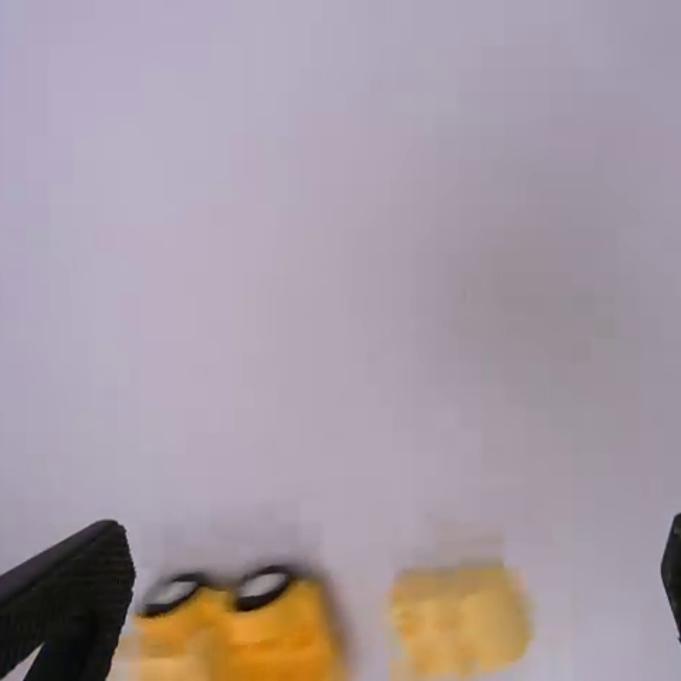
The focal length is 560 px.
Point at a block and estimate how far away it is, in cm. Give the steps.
Location: (461, 622)
Edge pixels: (390, 624), (529, 617)
Span in pixels = √((529 − 390)² + (624 − 617)²) = 139 px
True span ≈ 5.4 cm
Depth = focal length × true span / span in pixels = 560 × 5.4 / 139 = 21.8 cm
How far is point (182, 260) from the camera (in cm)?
22.4
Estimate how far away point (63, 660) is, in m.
0.081
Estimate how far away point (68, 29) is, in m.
0.216
